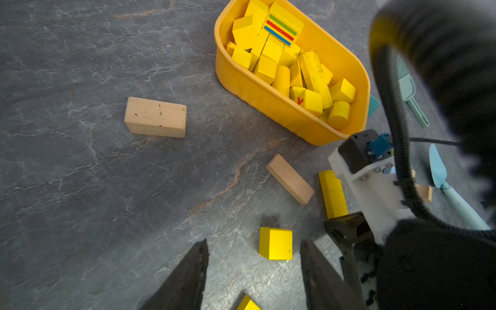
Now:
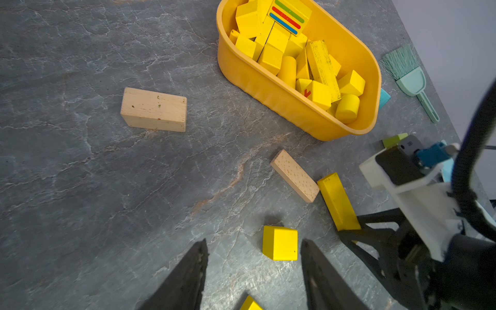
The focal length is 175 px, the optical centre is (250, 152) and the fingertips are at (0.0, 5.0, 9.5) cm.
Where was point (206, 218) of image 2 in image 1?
[205, 220]
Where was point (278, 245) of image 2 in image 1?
[274, 245]
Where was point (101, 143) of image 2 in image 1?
[105, 149]
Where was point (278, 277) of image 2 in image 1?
[274, 277]
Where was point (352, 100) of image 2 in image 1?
[343, 106]
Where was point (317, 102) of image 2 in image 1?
[309, 109]
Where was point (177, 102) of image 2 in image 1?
[177, 110]
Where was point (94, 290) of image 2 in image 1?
[97, 290]
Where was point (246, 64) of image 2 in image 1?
[242, 74]
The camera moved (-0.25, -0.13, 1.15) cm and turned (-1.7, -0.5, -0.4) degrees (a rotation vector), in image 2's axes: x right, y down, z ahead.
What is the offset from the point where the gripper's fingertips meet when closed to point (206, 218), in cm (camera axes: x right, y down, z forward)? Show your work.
In image 1: (205, 220)
Lens distortion: small
Without the rotation = (205, 220) rotated by (1.7, 0.5, 0.4) degrees = (207, 214)
Disparity in y = 214 - 218 = -4 px, too small to triangulate
Depth by eye ≈ 20.0 cm
Right of the camera ≈ -5.0 cm
Down from the camera ≈ 7.0 cm
Offset = (right, down, depth) - fingertips = (-5.0, 7.0, 20.0) - (0.0, 5.0, 9.5) = (-5.0, 2.0, 10.5) cm
Between the fingers? no
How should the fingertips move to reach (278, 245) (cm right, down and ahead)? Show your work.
In image 1: (274, 245)
Lens distortion: small
Without the rotation = (274, 245) rotated by (1.7, 0.5, 0.4) degrees = (275, 239)
Disparity in y = 239 - 245 = -6 px, too small to triangulate
Depth by eye ≈ 18.9 cm
Right of the camera ≈ 3.1 cm
Down from the camera ≈ 9.4 cm
Offset = (right, down, depth) - fingertips = (3.1, 9.4, 18.9) - (0.0, 5.0, 9.5) = (3.1, 4.4, 9.4) cm
Between the fingers? no
